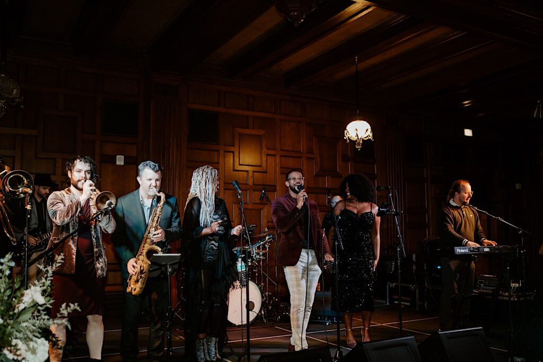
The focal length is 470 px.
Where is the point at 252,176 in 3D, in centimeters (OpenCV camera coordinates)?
(-31, -8, 773)

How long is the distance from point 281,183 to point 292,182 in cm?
366

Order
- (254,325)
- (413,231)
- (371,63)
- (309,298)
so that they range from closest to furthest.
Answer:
(309,298), (254,325), (371,63), (413,231)

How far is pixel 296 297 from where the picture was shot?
418 centimetres

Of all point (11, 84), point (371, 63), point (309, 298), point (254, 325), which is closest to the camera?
point (309, 298)

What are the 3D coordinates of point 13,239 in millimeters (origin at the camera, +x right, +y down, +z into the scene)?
(-2052, 464, 3768)

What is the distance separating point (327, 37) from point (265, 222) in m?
3.04

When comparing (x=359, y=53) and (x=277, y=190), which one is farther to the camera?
(x=277, y=190)

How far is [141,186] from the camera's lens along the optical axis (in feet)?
12.4

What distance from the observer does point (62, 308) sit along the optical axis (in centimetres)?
143

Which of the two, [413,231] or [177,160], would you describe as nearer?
[177,160]

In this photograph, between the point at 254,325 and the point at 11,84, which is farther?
the point at 254,325

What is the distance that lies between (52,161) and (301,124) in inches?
158

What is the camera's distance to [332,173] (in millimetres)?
8438

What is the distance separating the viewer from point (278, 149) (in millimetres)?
8008

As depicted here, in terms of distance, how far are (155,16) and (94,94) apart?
5.17 feet

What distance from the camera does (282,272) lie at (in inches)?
306

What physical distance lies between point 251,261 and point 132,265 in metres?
2.23

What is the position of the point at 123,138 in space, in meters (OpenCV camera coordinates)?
(-2.16, -0.63, 6.90)

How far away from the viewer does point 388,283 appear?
8.23 meters

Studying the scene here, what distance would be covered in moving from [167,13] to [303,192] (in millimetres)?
3256

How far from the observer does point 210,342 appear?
396cm

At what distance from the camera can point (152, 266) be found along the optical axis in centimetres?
363
